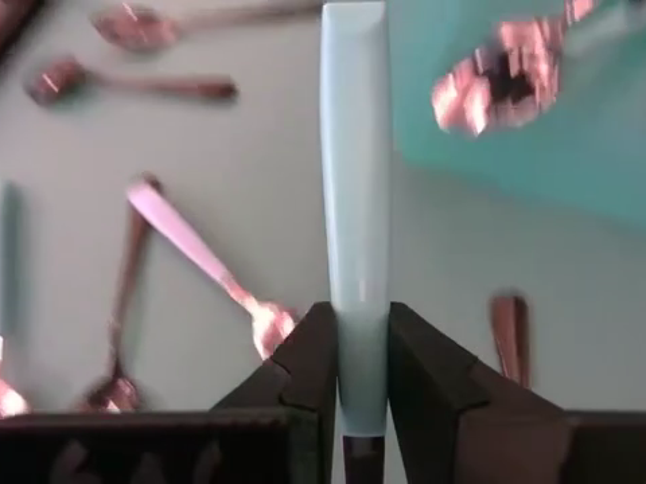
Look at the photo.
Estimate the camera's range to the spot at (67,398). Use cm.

21.0

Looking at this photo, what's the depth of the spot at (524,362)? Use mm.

180

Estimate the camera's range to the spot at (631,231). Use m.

0.195

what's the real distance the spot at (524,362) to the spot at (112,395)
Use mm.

185

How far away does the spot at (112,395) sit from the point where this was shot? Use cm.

20.2

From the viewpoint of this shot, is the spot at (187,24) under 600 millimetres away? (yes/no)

yes

